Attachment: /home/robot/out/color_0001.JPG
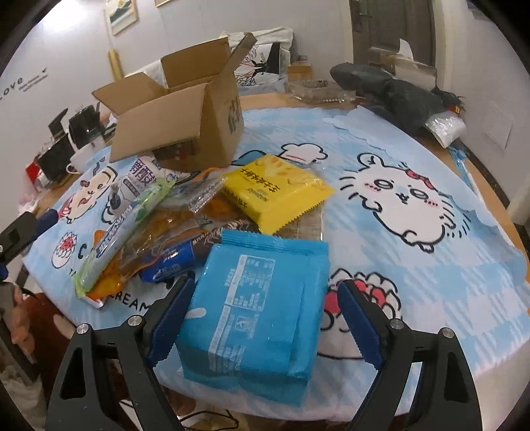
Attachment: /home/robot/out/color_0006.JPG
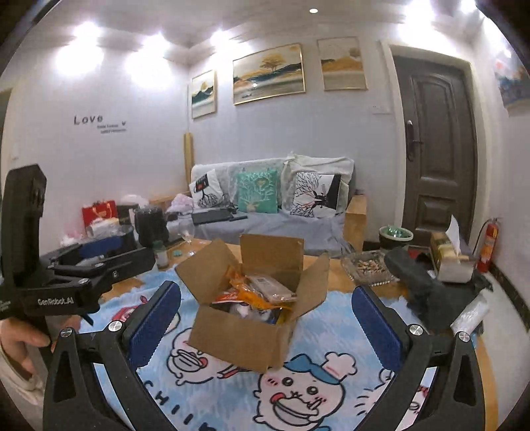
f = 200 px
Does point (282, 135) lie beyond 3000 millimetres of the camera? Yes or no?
no
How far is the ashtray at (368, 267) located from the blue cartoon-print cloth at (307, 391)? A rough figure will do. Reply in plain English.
About 428 millimetres, straight-line.
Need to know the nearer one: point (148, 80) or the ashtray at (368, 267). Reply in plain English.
It looks like the ashtray at (368, 267) is nearer.
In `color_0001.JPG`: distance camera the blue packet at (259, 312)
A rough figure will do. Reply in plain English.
Looks like 90 millimetres.
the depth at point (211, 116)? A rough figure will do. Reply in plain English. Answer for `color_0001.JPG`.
Point (211, 116) sits about 200 millimetres away.
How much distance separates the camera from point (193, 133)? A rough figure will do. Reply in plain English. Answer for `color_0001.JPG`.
Point (193, 133) sits about 165 millimetres away.
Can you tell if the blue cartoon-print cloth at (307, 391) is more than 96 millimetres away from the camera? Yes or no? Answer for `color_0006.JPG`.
yes
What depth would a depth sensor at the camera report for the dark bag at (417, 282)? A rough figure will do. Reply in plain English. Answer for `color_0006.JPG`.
The dark bag at (417, 282) sits about 324 millimetres away.
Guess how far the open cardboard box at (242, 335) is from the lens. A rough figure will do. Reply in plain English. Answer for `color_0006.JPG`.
It's 248 millimetres away.
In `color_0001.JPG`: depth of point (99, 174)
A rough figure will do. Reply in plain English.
Looks like 312 millimetres.
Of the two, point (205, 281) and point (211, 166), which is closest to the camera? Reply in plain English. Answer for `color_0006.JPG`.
Point (205, 281), I think.
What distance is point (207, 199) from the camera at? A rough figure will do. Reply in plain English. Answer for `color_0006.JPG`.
Approximately 2055 millimetres.
